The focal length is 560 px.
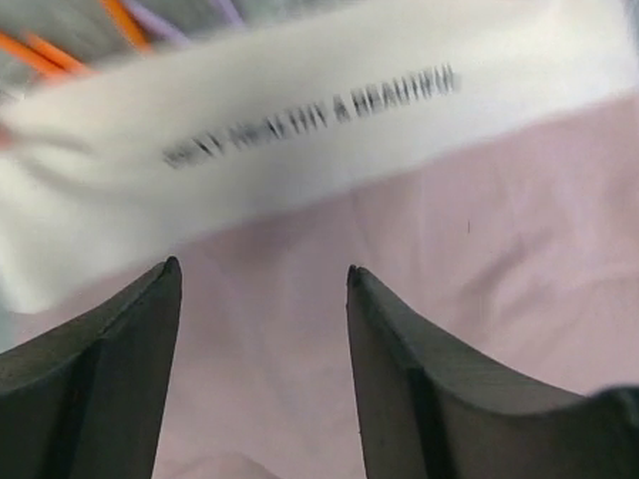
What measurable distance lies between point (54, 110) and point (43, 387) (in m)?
0.150

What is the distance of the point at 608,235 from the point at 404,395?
24.2 cm

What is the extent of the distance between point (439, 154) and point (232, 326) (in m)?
0.113

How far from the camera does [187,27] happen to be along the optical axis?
20.0 cm

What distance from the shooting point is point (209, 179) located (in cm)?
21.2

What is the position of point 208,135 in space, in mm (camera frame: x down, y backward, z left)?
(-40, -210, 43)

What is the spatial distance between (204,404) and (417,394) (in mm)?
166

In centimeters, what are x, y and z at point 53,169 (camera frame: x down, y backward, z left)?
(-2.5, -19.3, 9.6)

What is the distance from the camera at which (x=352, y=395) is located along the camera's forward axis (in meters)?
0.247

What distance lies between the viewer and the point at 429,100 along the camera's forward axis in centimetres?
23.7

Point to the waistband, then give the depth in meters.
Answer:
[316, 122], 0.223 meters

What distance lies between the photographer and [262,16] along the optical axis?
0.209m

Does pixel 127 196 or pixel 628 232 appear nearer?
pixel 127 196

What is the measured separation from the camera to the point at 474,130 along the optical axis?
9.69 inches

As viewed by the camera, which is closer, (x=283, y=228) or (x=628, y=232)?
(x=283, y=228)

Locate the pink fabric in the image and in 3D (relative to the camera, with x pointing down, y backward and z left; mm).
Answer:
(473, 252), at (5, -256, -69)

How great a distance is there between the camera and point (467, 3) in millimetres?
237

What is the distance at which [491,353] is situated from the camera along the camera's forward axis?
0.885ft

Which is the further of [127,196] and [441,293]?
[441,293]
